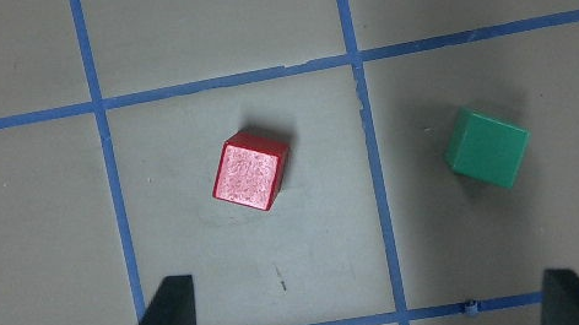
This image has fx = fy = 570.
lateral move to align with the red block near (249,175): Left: 7 centimetres
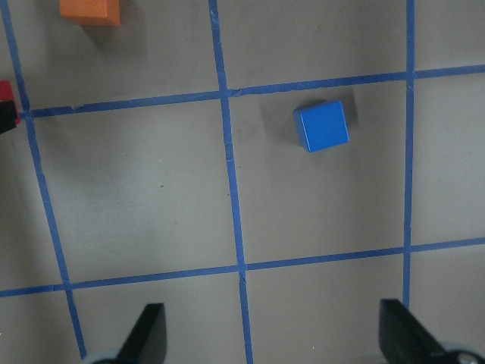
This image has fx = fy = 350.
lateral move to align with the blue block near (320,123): Right: 8 centimetres
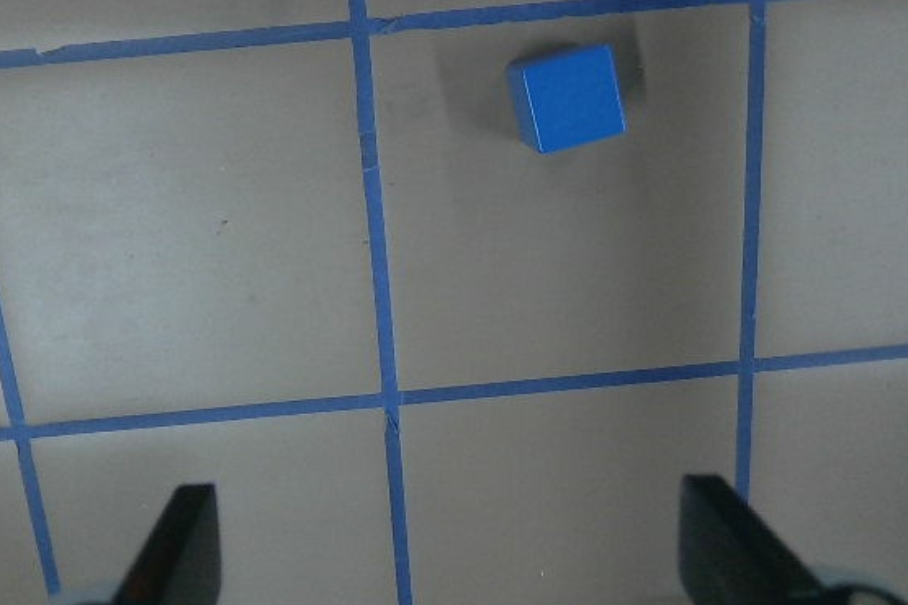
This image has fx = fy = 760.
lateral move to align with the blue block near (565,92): Right: 8 centimetres
